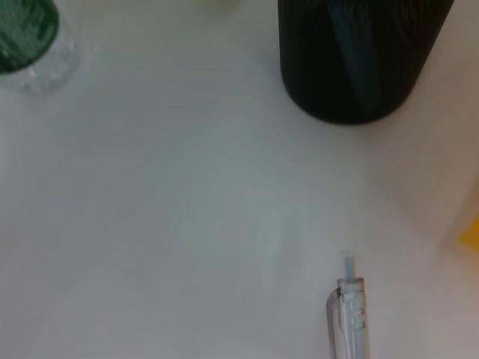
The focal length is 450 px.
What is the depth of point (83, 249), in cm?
24.8
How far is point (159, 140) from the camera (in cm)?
26.3
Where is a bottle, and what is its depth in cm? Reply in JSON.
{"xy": [355, 55], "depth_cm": 19.6}
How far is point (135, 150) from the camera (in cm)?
26.3
